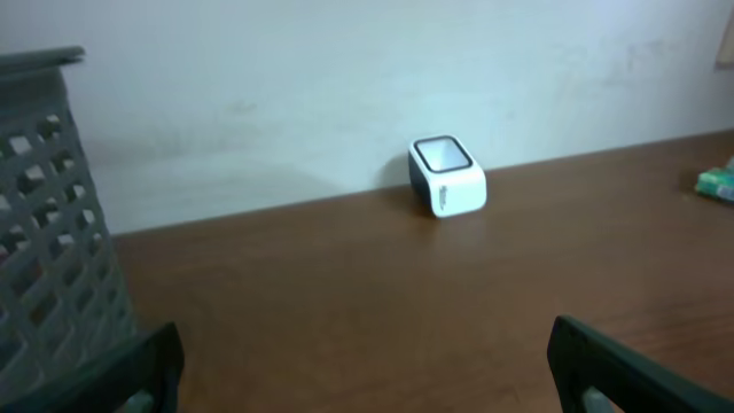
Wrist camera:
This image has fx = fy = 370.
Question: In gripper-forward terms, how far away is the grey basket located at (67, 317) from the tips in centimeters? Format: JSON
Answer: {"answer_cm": 11.2}

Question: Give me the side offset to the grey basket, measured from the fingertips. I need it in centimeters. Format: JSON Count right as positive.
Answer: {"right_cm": -19.5}

